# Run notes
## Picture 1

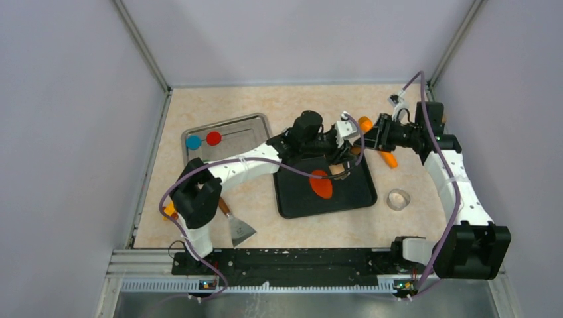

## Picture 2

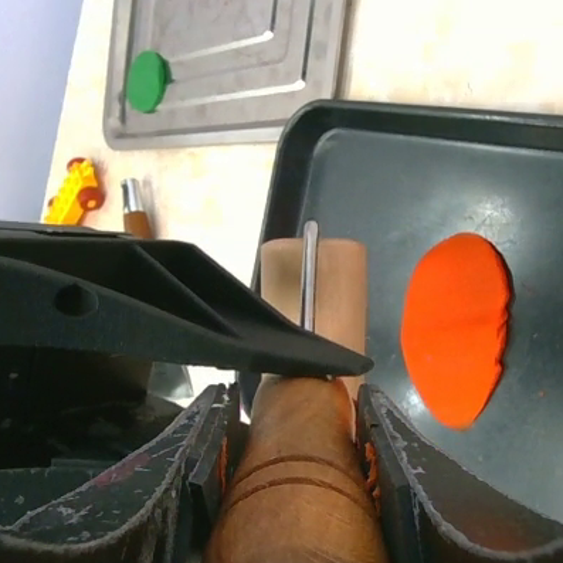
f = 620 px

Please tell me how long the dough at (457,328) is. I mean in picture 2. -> Roughly 118 mm.
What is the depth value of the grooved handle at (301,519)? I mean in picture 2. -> Roughly 76 mm.
